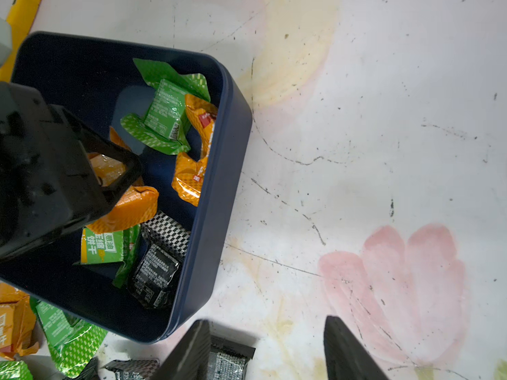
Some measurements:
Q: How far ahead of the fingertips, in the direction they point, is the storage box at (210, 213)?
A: Looks like 0.079 m.
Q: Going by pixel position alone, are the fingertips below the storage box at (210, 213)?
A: Yes.
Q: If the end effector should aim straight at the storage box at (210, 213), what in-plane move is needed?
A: Move 0.039 m to the left and 0.008 m up to align with the storage box at (210, 213).
